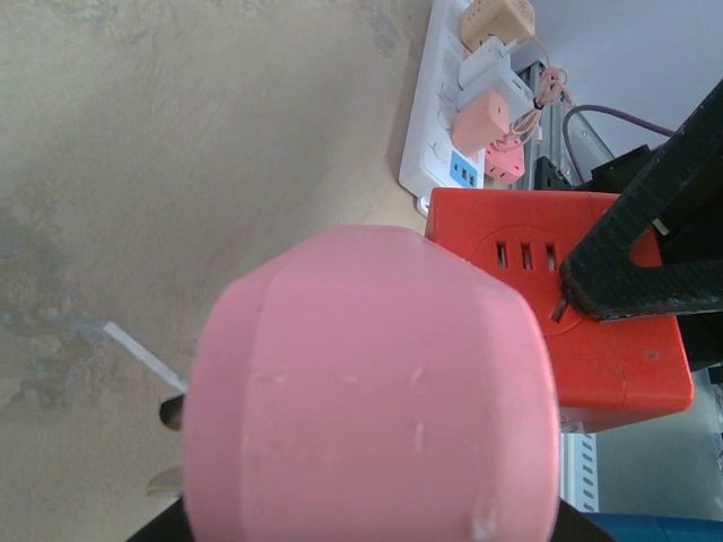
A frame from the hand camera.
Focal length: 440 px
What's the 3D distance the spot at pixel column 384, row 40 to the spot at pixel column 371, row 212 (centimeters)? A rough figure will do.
Best guess: 21cm.
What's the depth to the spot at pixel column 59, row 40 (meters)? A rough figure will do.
The spot at pixel column 59, row 40 sits about 0.23m away.
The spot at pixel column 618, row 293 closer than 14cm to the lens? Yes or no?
yes
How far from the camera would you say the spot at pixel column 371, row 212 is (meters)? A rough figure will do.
It's about 0.34m away.
